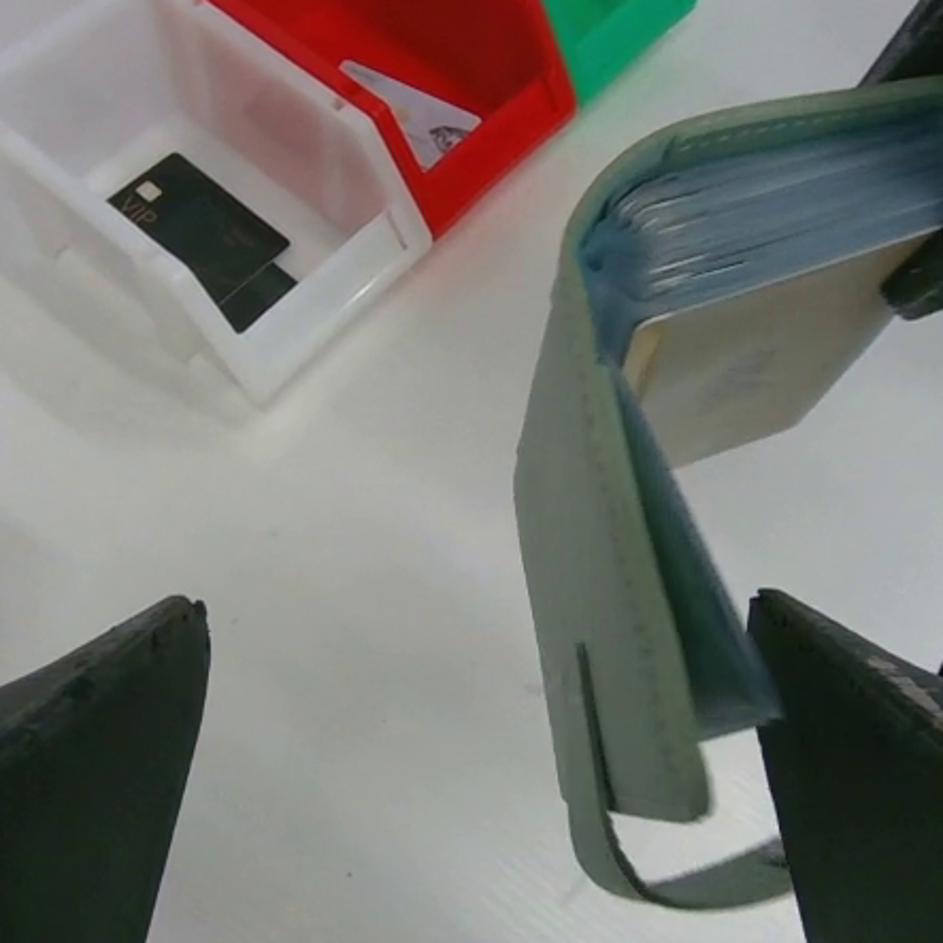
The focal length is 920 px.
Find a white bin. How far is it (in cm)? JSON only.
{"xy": [143, 79], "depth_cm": 46.2}
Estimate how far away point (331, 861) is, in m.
0.36
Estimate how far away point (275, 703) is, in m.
0.38
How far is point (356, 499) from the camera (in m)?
0.42
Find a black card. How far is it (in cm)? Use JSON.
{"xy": [175, 203], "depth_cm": 46.7}
